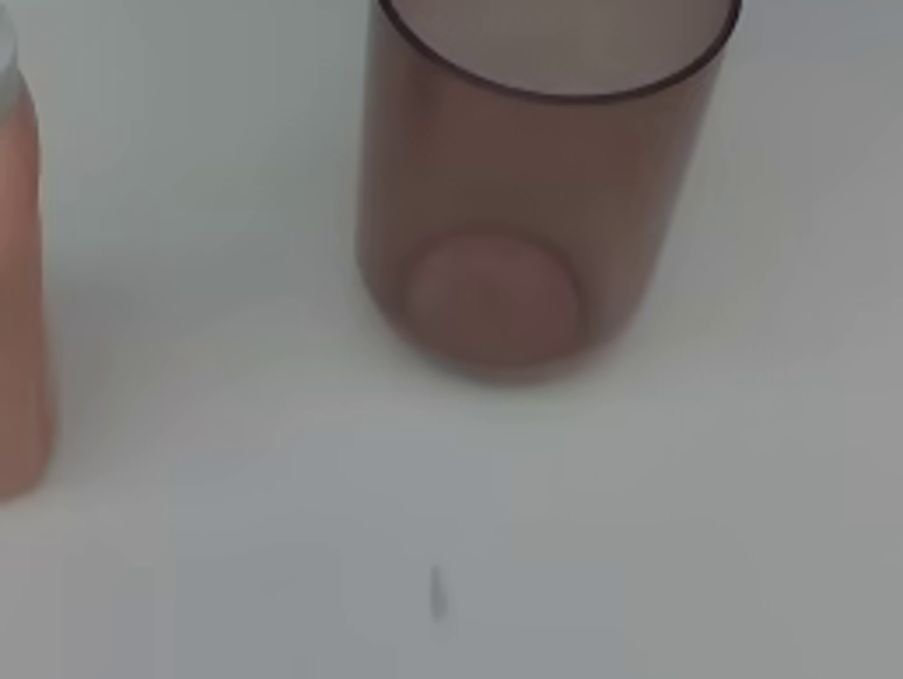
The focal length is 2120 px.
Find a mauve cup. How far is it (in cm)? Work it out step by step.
Location: (561, 1)
Edges: (368, 59), (683, 165)
Size in pixels = sqrt((683 - 368)^2 + (165 - 59)^2) = 332 px
Real size ≈ 6.3 cm
Distance = focal length * real size / size in pixels = 2120 * 6.3 / 332 = 40.2 cm
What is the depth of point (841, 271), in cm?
48.1
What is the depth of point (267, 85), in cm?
51.9
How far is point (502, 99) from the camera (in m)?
0.383
